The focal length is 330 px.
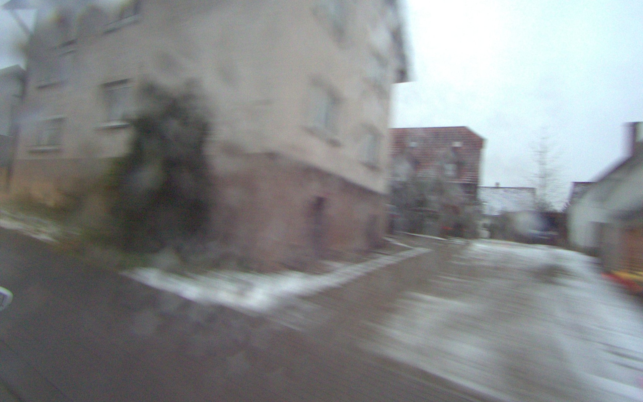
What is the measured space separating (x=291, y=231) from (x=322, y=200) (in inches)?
72.5

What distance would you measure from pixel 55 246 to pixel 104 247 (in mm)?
972

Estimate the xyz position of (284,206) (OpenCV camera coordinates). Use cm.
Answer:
(-86, -6, 739)

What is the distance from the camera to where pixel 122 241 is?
5.82 meters

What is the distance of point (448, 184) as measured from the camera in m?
21.2

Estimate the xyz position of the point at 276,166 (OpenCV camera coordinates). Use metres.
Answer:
(-0.99, -0.88, 7.04)

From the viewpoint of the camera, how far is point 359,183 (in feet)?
38.3

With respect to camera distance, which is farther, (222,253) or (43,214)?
(43,214)

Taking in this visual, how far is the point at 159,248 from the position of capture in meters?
5.99

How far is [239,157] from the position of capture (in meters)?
7.39

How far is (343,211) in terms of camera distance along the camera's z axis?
10347mm

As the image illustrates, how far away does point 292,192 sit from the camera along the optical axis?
25.1 feet

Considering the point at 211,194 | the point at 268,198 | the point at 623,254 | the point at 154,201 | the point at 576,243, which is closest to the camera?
the point at 154,201

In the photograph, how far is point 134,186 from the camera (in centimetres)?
566

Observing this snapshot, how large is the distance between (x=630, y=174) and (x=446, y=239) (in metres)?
10.9

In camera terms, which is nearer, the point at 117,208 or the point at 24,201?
the point at 117,208

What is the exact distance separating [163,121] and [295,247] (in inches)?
149

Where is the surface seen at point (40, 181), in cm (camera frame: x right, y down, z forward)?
(-1000, -98, 1169)

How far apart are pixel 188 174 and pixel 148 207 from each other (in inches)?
33.2

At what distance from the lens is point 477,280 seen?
27.2 ft

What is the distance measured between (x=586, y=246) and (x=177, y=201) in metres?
19.7

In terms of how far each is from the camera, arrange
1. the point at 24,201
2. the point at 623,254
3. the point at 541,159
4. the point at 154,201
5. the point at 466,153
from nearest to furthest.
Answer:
the point at 154,201 < the point at 623,254 < the point at 24,201 < the point at 466,153 < the point at 541,159

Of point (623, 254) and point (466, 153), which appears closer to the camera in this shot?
point (623, 254)
